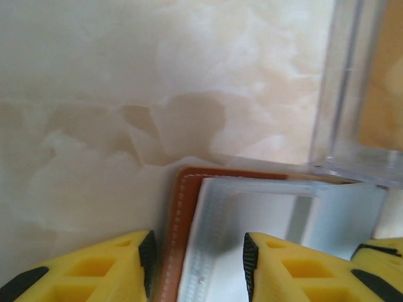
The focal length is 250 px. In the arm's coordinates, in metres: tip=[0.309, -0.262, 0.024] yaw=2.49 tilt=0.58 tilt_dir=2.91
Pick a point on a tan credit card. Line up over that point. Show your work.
Tan credit card: pixel (384, 81)
Spot straight below the gripper: (195, 240)
Error right in the image ≈ 0.100 m
Error up in the image ≈ 0.062 m
Image right, in the arm's axes = (cos(yaw), sin(yaw)) = (cos(2.49), sin(2.49)) = (-0.795, 0.606)
Image up, in the arm's axes = (-sin(yaw), cos(yaw)) = (-0.606, -0.795)
Move = error right × image right + error up × image up = 0.100 × (-0.795, 0.606) + 0.062 × (-0.606, -0.795) = (-0.117, 0.011) m
Goal = tip + move = (0.309, -0.262) + (-0.117, 0.011) = (0.192, -0.251) m
Length of the move = √((-0.117)² + 0.011²) = 0.118 m
Lined up before the move (within 0.02 m)? 0.118 ≥ 0.02, so no
